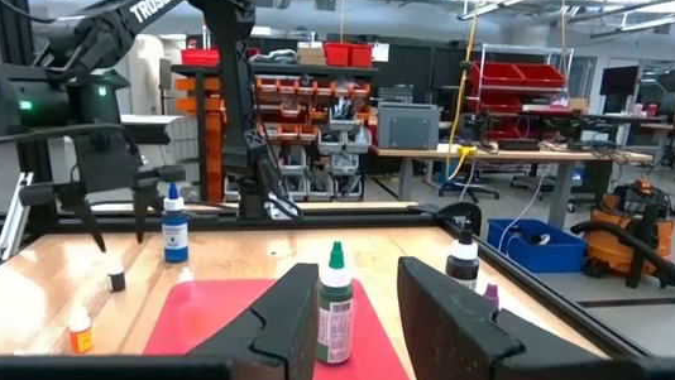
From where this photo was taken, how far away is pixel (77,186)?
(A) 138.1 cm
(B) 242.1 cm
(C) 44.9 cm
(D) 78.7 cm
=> C
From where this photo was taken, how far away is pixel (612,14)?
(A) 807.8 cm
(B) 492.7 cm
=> B
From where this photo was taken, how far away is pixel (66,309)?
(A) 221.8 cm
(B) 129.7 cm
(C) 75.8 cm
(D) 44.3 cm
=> D
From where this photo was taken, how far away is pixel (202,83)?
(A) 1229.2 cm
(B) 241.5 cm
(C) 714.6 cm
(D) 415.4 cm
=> B
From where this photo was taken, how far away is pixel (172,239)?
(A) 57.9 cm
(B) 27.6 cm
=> A
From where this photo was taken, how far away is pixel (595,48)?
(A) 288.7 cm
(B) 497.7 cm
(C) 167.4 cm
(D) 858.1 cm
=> B
